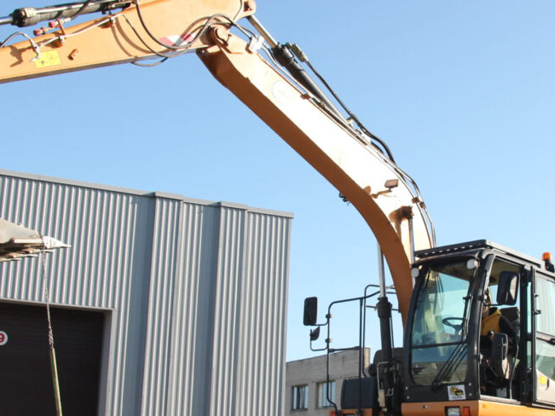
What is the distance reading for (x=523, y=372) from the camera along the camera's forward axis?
10.00 m

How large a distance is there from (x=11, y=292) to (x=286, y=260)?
6.10 meters

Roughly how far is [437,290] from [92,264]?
11.2m

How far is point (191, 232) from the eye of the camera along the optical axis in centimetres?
2104

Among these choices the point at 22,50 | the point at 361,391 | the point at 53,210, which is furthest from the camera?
the point at 53,210

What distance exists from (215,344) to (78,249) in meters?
3.54

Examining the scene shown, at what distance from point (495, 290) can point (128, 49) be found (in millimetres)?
4583

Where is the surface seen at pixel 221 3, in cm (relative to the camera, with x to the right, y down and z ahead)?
(-59, -219, 1028)

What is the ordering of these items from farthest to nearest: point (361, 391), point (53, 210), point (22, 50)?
1. point (53, 210)
2. point (361, 391)
3. point (22, 50)

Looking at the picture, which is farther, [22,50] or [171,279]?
[171,279]

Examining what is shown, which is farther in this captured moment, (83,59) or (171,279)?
(171,279)

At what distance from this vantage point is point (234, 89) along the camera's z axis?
10434 millimetres

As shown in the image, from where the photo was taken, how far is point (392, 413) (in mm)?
10340

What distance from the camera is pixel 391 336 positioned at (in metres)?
10.9

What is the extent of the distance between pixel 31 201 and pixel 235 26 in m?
10.4

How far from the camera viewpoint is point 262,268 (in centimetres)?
2165

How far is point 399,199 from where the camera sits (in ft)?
37.3

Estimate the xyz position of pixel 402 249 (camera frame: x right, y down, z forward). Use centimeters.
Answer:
(149, 49, 1104)

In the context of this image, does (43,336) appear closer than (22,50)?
No

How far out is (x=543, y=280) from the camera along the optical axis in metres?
10.6

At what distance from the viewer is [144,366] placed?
20011 millimetres

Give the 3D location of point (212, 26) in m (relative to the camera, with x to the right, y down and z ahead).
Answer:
(-0.67, -1.91, 10.05)

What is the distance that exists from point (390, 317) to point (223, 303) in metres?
10.4
